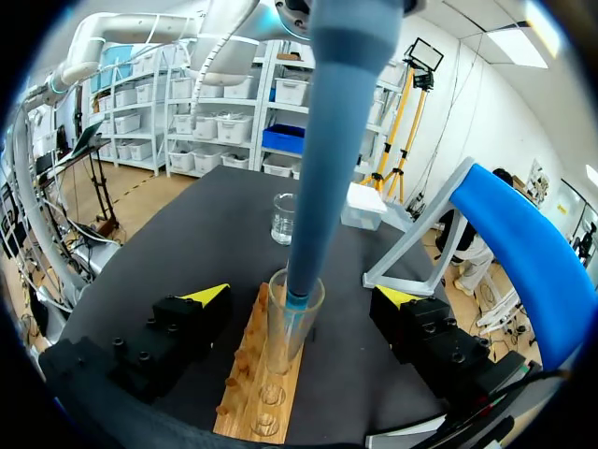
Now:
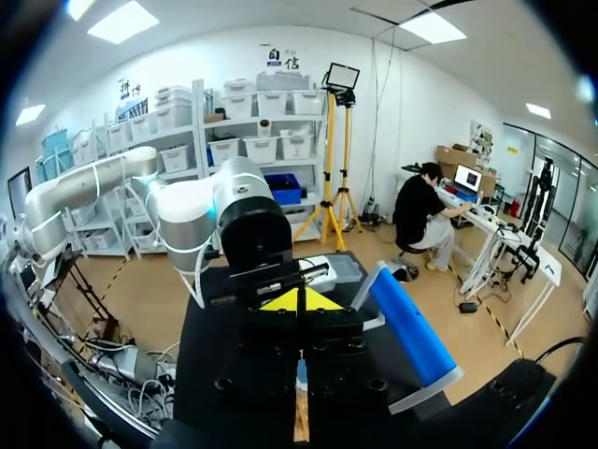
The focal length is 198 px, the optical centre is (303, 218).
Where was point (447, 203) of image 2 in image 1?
hidden
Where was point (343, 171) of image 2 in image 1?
[403, 151]
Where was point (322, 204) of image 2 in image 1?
[373, 175]
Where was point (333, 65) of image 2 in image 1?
[419, 40]
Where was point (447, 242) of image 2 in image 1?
[484, 261]
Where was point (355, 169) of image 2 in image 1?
[414, 159]
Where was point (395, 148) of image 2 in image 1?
[458, 154]
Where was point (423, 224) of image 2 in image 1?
[470, 230]
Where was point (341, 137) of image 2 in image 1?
[409, 120]
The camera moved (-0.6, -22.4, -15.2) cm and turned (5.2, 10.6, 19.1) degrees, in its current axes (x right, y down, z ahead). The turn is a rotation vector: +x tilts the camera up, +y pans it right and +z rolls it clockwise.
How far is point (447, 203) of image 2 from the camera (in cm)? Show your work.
Same point in image 1: hidden, so can't triangulate
Depth by eye ≈ 156.8 cm
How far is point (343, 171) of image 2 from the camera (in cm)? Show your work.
Same point in image 1: (403, 151)
Lens distortion: too large to triangulate
Depth by eye ≈ 197.8 cm
